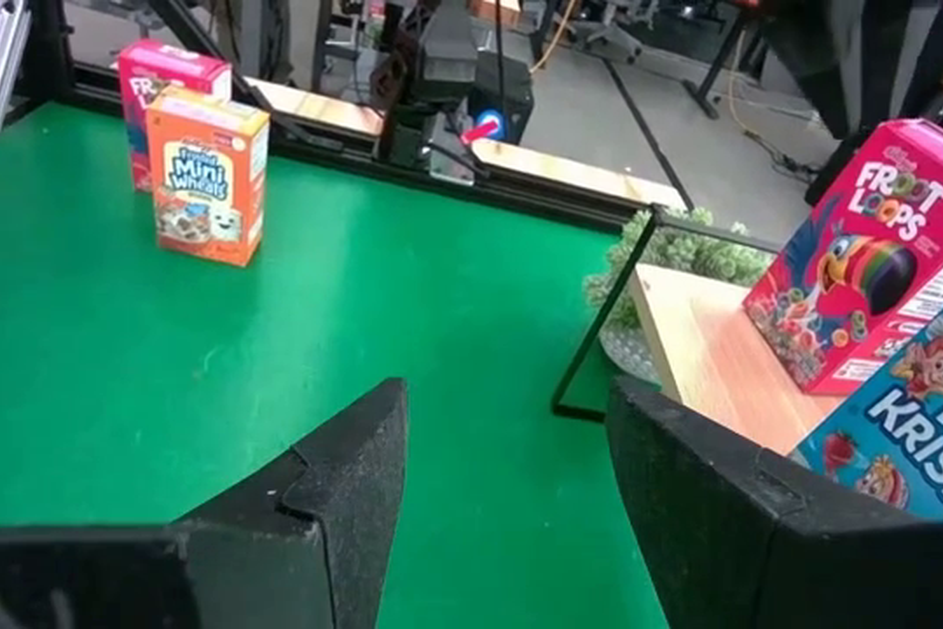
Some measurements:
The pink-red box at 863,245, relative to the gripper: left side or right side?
right
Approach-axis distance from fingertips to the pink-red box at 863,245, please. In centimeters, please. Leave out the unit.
17.6
